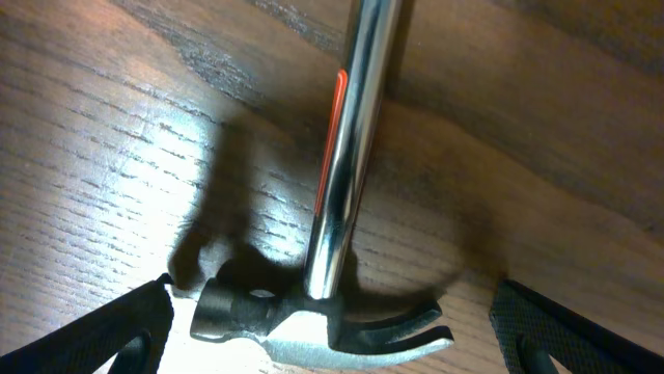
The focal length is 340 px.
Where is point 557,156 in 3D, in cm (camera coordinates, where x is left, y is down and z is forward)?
(-5.5, -0.7, 8.0)

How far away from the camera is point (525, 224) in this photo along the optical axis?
0.087m

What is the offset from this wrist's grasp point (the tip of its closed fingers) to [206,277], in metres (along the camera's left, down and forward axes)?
(0.036, -0.008, 0.004)

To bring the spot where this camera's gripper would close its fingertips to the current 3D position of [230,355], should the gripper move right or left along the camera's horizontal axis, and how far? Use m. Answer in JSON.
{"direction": "left", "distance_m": 0.032}

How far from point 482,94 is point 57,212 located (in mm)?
116

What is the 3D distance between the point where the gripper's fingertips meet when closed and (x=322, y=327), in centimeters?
1.0

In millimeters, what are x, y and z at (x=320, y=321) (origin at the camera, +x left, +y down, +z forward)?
(2, 34, 85)

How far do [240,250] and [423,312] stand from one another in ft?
0.179

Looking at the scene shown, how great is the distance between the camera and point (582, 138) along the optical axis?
78 mm

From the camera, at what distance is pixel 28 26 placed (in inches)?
3.00

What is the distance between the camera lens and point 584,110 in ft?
0.249

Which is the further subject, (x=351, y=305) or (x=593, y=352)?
(x=351, y=305)

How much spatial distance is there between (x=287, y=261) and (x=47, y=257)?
7.3cm

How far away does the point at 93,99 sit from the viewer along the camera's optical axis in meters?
0.081

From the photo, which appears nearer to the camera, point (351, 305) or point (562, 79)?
point (562, 79)

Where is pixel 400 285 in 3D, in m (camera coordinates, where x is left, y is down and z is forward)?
(-0.020, 0.028, 0.096)

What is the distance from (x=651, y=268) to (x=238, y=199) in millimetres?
111

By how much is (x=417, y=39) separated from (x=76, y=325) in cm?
9.2

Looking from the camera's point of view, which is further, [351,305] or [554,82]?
[351,305]

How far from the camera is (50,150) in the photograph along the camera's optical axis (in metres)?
0.087

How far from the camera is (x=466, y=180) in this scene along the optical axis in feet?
0.273

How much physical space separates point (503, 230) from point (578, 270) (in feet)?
0.082

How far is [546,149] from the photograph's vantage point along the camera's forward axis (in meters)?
0.079

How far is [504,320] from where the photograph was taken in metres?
0.089
